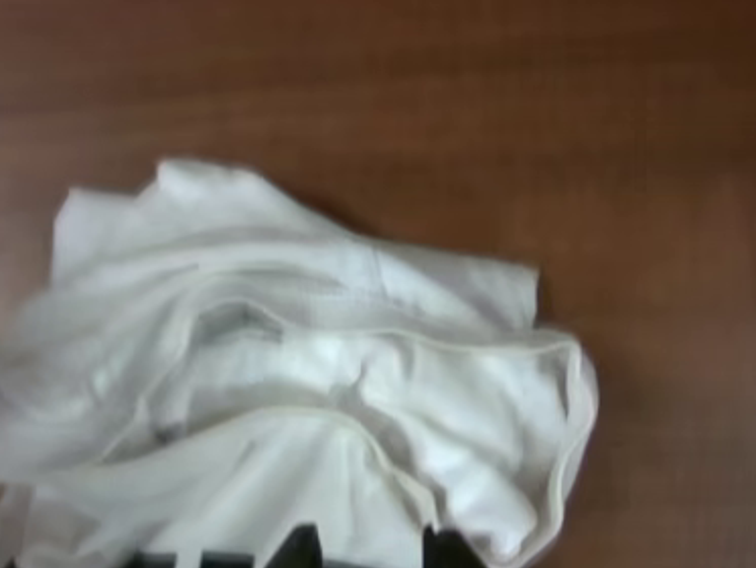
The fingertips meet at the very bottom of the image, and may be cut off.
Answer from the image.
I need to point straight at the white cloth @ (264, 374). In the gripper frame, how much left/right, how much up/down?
Left 1.6 inches / down 1.3 inches.

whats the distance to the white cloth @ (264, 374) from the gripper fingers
4.8 inches.

